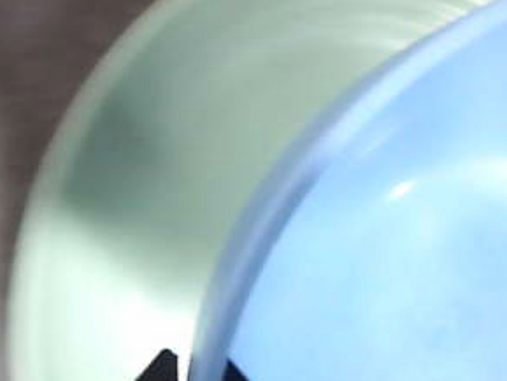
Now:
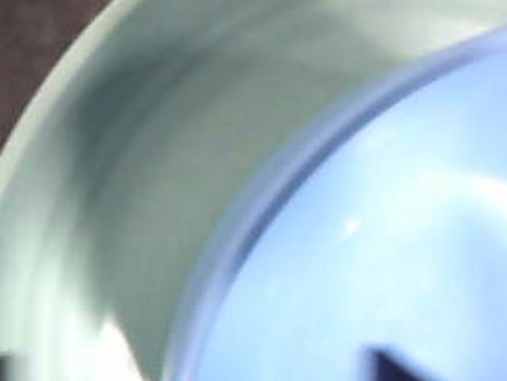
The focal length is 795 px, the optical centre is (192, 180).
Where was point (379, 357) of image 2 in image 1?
on the gripper
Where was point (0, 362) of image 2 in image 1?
on the gripper
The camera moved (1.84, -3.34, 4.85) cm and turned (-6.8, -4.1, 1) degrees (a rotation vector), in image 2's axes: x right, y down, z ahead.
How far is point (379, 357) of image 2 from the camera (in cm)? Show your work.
Match in image 1: it moves with the camera, so can't triangulate
Depth by eye ≈ 11.7 cm
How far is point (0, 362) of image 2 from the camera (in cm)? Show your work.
Match in image 1: it moves with the camera, so can't triangulate
Depth by eye ≈ 11.7 cm
